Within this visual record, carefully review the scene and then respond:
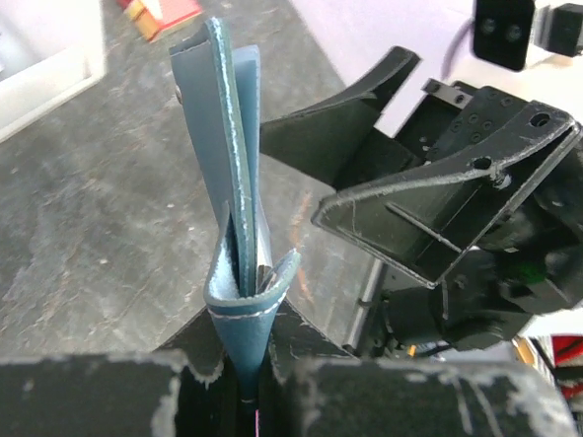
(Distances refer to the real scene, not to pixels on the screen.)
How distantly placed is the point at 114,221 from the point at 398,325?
0.320m

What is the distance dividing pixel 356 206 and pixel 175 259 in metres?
0.166

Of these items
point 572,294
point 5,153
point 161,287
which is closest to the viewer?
point 5,153

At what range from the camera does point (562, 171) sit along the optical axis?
0.269 m

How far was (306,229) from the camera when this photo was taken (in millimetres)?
443

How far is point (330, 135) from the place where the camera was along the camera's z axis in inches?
10.81

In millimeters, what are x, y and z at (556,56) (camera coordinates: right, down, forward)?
(143, -87, 242)

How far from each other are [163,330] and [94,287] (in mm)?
55

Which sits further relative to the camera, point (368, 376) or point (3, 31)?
point (3, 31)

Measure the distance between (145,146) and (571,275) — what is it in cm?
32.6

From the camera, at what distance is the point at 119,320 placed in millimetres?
261

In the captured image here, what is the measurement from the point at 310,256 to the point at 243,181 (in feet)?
1.156

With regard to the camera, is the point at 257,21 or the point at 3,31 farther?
the point at 257,21

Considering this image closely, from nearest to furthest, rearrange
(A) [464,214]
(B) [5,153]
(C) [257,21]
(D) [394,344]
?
(A) [464,214]
(B) [5,153]
(D) [394,344]
(C) [257,21]

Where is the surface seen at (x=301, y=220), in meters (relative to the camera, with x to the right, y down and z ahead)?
(0.009, 0.002, 0.442)

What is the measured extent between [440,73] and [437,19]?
2.86 inches

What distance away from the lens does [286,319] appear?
0.095m

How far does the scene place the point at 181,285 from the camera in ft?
1.000

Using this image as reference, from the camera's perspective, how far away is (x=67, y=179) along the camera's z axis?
265 mm

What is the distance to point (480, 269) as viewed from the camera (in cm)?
40.6

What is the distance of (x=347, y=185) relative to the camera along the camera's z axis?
290 mm

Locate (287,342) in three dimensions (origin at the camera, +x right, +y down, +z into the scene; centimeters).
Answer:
(-0.1, 2.4, 8.2)

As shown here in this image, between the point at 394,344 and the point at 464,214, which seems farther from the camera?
the point at 394,344
